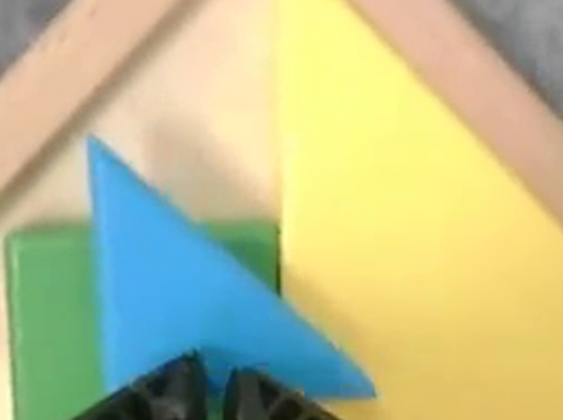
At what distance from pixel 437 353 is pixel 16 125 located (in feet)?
0.216

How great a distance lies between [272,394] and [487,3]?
64 millimetres

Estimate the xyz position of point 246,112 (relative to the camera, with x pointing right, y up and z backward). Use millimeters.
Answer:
(-5, 13, -137)

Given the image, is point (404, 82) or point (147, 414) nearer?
point (147, 414)

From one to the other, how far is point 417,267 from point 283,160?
0.024 meters

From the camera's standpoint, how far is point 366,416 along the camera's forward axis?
0.140 meters

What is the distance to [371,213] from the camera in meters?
0.136

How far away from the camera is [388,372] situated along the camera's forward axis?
0.139 m

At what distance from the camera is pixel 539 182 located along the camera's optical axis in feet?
0.456

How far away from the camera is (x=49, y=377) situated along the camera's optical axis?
5.23 inches

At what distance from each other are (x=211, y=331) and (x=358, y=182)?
2.8 centimetres

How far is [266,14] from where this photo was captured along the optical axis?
0.136 metres

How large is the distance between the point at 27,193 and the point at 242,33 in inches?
1.46

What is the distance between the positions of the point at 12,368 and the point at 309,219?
0.045 m

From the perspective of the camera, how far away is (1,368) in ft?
0.461

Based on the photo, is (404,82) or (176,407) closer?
(176,407)

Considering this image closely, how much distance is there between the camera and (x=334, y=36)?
0.133m

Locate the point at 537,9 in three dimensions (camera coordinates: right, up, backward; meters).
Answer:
(0.037, 0.029, -0.144)

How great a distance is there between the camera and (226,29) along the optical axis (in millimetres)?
136

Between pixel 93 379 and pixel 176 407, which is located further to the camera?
pixel 93 379

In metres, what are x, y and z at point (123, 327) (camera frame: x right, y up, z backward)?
(-0.021, -0.015, -0.130)
